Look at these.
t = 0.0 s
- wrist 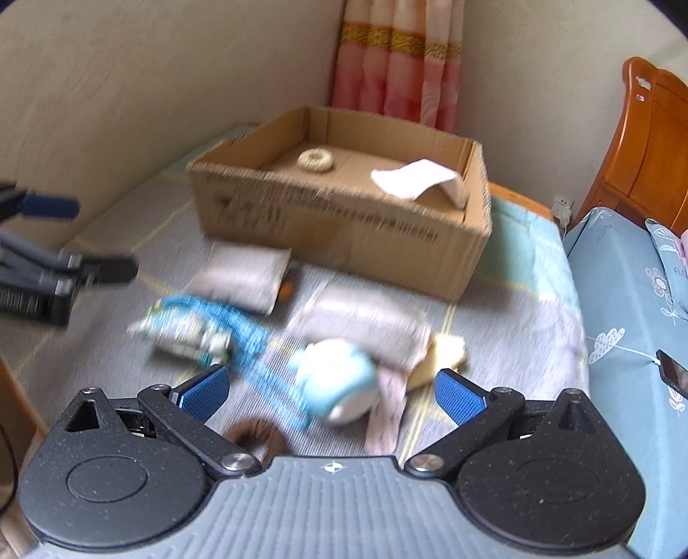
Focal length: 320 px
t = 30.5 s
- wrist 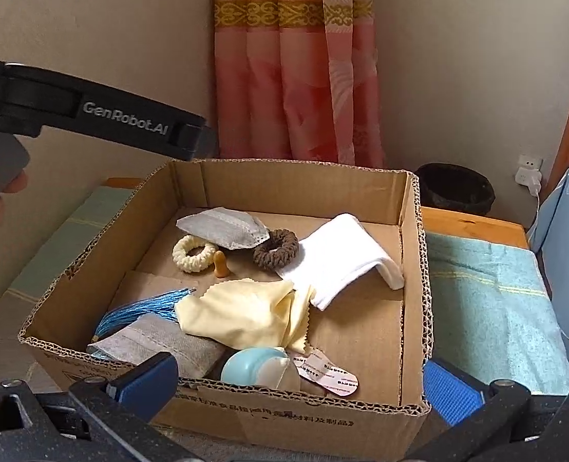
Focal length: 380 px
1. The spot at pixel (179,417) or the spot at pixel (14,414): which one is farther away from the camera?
The spot at pixel (179,417)
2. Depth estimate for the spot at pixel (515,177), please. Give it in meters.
1.11 m
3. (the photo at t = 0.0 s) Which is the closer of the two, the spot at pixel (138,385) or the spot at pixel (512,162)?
The spot at pixel (138,385)
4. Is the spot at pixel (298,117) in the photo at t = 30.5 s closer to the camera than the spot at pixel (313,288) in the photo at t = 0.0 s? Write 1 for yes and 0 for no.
0
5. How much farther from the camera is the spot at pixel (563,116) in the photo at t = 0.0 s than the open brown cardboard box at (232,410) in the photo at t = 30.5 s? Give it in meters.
0.63 m
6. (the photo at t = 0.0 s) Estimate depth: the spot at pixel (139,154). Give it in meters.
0.36 m
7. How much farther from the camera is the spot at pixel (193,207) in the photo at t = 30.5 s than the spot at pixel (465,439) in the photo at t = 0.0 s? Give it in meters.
0.36 m
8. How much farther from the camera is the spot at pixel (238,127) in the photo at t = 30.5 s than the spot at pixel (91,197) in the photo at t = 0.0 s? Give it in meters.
0.52 m
